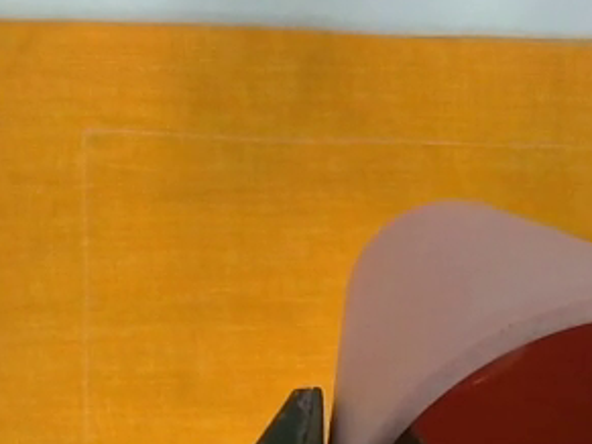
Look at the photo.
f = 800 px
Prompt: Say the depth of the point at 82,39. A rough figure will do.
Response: 37 cm.

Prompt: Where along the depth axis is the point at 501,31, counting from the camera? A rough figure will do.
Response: 38 cm.

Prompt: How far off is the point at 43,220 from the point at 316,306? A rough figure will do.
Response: 13 cm.

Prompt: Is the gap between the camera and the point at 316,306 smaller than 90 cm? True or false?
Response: True.

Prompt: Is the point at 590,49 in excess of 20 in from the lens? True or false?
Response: False.

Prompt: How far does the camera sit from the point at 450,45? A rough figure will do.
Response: 38 cm.

